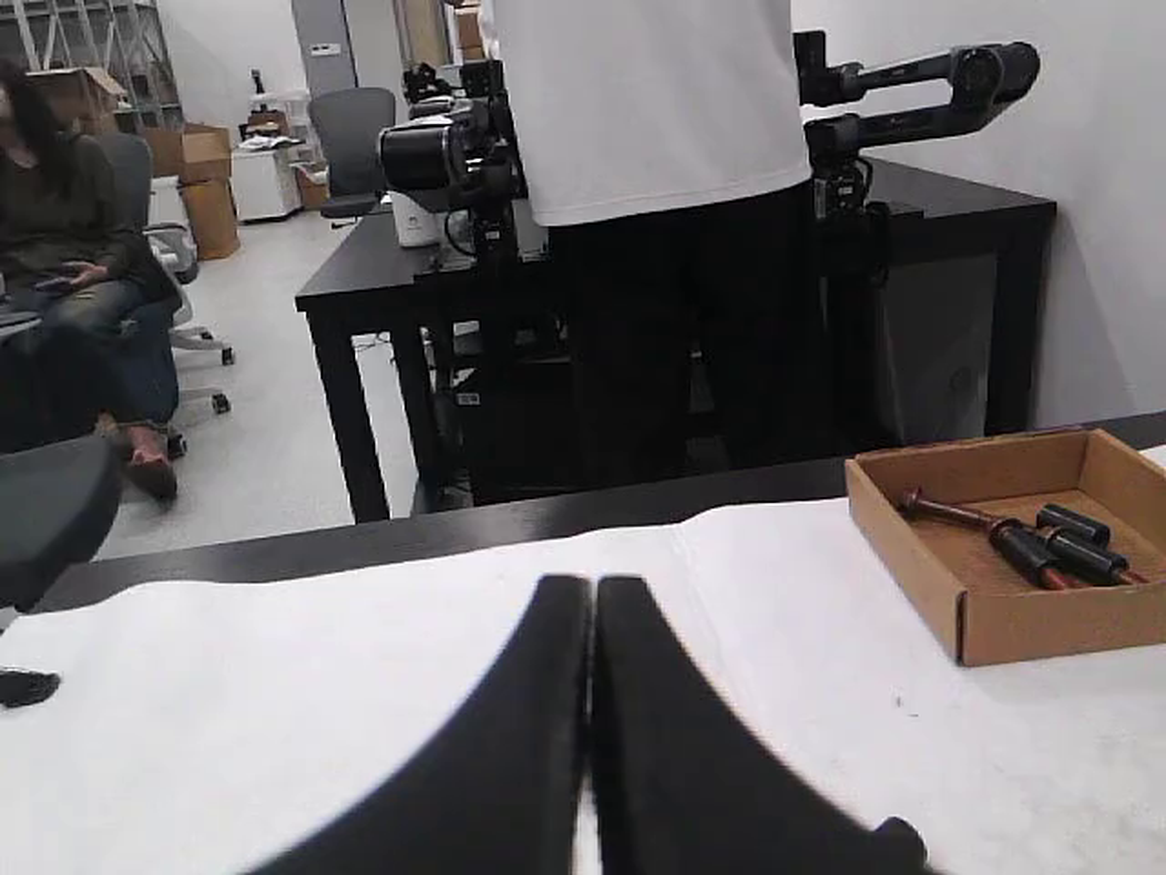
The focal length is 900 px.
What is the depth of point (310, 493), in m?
2.519
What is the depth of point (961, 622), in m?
0.408
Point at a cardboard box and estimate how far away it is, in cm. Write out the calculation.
Pixel: (208, 201)
Edges: (203, 183), (222, 257)
Size in pixels = sqrt((222 - 203)^2 + (257 - 183)^2) = 76 px
Physical size ≈ 43.0 cm
Distance from the camera = focal length * physical size / size in pixels = 900 * 43.0 / 76 = 509.2 cm
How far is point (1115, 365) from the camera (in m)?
1.218
